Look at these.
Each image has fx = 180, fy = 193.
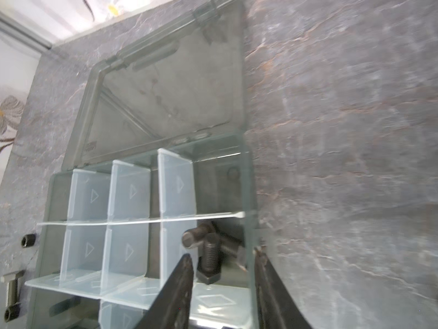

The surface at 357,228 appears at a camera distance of 5.9 in.
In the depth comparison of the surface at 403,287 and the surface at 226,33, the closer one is the surface at 403,287.
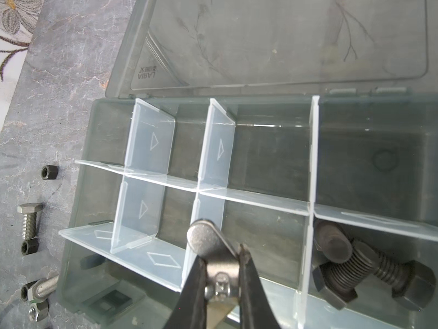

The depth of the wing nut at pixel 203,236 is 3.3 in.
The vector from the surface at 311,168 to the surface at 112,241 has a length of 6.4 in.
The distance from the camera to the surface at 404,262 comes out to 4.9 in.
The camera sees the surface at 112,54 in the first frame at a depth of 14.2 in.
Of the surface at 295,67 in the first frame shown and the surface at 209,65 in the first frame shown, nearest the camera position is the surface at 295,67 in the first frame shown.
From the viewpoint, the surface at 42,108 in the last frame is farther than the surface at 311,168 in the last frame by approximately 9.3 in.
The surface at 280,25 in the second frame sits 6.8 in from the camera.
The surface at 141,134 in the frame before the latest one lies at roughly 10.9 in from the camera.
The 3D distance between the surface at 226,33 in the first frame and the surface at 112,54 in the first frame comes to 10.0 in.
